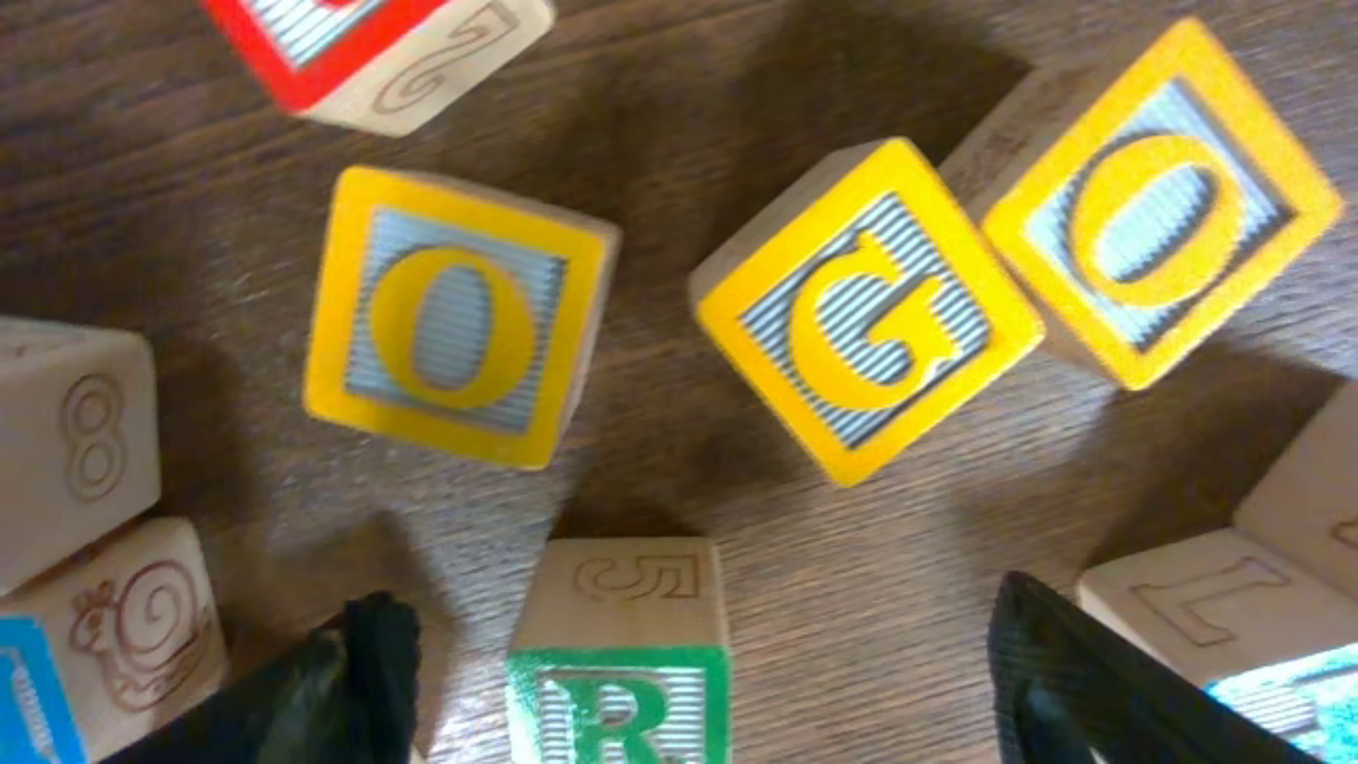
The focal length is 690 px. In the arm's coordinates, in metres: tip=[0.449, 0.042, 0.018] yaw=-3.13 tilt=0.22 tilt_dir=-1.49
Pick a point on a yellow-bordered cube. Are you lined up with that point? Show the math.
Yellow-bordered cube: at (463, 268)
Going straight down, the gripper lands at: (673, 626)
Gap right in the image ≈ -0.023 m
Gap up in the image ≈ 0.049 m
Image right, in the arm's axes = (cos(yaw), sin(yaw)) = (cos(-3.13), sin(-3.13)) = (-1.000, -0.012)
Image up, in the arm's axes = (-sin(yaw), cos(yaw)) = (0.012, -1.000)
Move = gap right * image right + gap up * image up = -0.023 * (-1.000, -0.012) + 0.049 * (0.012, -1.000) = (0.024, -0.049) m
New position = tip + move = (0.449, 0.042) + (0.024, -0.049) = (0.473, -0.007) m
Length of the move = sqrt(0.024^2 + (-0.049)^2) = 0.055 m
Lined up (within 0.02 m)? 0.055 >= 0.02, so no
